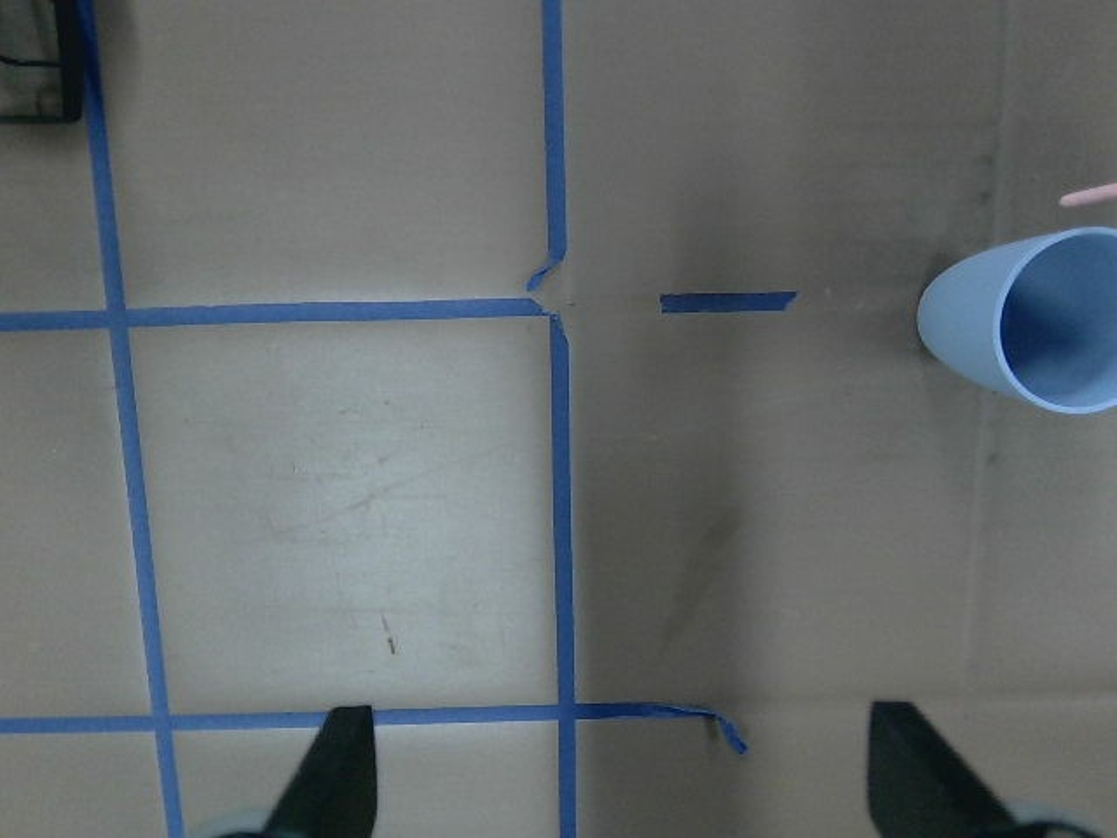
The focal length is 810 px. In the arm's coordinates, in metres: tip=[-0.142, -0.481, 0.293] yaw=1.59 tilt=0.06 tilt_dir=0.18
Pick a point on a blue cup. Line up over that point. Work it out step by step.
Blue cup: pixel (1018, 318)
Going straight down, the gripper lands at: (579, 436)
Offset right in the image: about 0.239 m
Offset up in the image: about 0.063 m
Image right, in the arm's axes = (cos(yaw), sin(yaw)) = (cos(1.59), sin(1.59)) = (-0.019, 1.000)
Image up, in the arm's axes = (-sin(yaw), cos(yaw)) = (-1.000, -0.019)
Move = offset right * image right + offset up * image up = 0.239 * (-0.019, 1.000) + 0.063 * (-1.000, -0.019) = (-0.068, 0.238) m
New position = tip + move = (-0.142, -0.481) + (-0.068, 0.238) = (-0.210, -0.243) m
Distance to move = sqrt((-0.068)^2 + 0.238^2) = 0.248 m
Lined up to begin with (within 0.02 m)? 0.248 >= 0.02, so no
